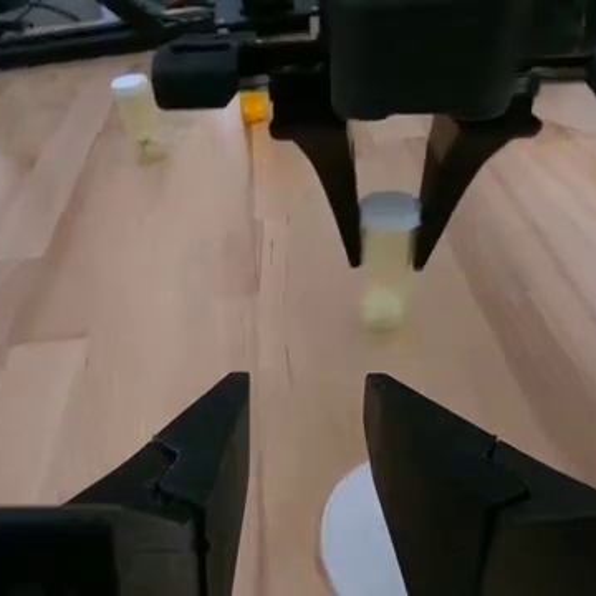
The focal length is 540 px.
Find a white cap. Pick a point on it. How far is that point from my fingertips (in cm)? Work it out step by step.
Where the fingertips would meet: at (317, 391), depth ≈ 10.9 cm
White cap: at (389, 207), depth ≈ 23.2 cm
Forward = object depth - fingertip depth = 23.2 - 10.9 = 12.3 cm
Right of the fingertips ≈ 4.3 cm
Down from the fingertips ≈ -5.8 cm
Distance = sqrt(forward^2 + right^2 + down^2) = sqrt(12.3^2 + 4.3^2 + (-5.8)^2) = 14.3 cm
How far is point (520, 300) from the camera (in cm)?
26.8
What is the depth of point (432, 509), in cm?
7.5
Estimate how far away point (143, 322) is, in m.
0.288
